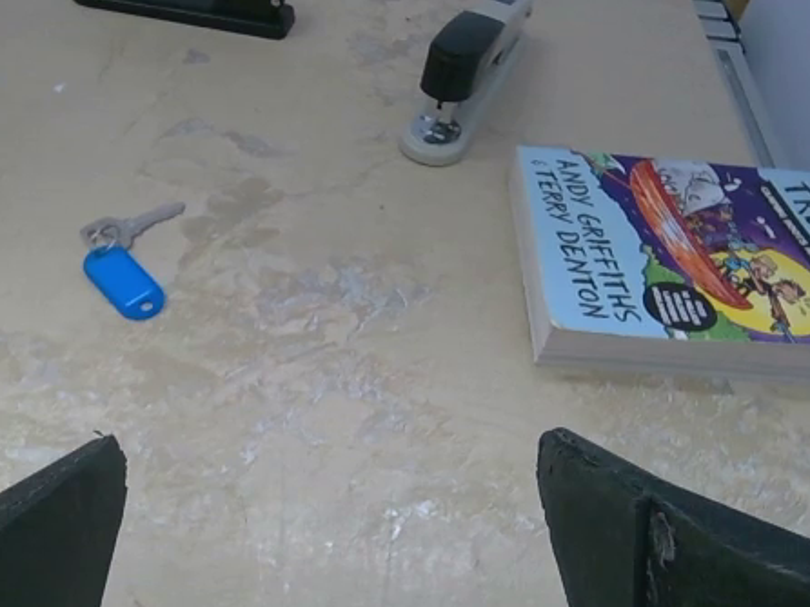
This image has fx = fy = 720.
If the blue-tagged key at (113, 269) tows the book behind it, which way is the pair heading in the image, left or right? left
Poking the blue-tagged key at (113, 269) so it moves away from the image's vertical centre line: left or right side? right
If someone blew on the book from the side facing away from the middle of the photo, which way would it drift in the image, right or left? left
